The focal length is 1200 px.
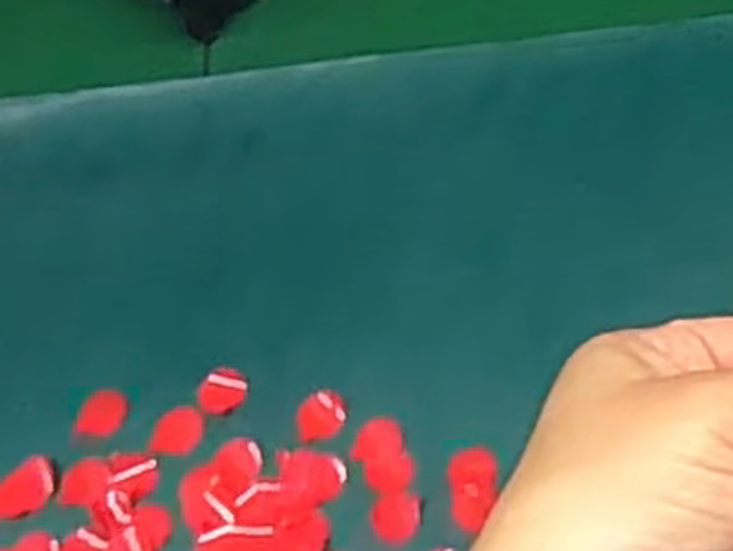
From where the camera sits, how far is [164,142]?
0.478 m

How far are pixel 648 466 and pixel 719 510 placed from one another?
17 millimetres

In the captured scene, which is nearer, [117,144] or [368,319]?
[368,319]

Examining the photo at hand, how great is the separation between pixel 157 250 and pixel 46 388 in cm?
6.1

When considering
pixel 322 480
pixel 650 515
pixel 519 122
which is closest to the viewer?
pixel 650 515

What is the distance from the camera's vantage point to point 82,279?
47.1 cm

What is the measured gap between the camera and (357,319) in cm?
43.3

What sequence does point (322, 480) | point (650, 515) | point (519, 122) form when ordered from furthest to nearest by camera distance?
point (519, 122) > point (322, 480) > point (650, 515)

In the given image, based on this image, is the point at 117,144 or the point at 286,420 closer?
the point at 286,420

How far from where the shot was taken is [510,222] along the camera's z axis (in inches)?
17.37

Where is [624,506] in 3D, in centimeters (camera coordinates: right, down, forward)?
(5.1, 4.6, 23.9)

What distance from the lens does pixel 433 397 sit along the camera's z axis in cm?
41.7

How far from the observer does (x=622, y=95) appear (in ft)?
1.501

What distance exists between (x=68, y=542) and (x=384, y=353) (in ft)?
0.389

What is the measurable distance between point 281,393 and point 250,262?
0.169 feet

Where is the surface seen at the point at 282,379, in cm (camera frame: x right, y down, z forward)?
(-2.8, 3.5, 42.8)

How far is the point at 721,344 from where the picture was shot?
0.290m

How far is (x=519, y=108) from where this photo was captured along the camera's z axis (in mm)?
457

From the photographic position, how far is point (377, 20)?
20.45 inches

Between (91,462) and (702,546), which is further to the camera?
(91,462)

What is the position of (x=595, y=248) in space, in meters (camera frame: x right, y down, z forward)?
(0.084, -0.010, 0.434)

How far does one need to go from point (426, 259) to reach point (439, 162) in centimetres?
3.9

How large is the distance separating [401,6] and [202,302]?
0.163m
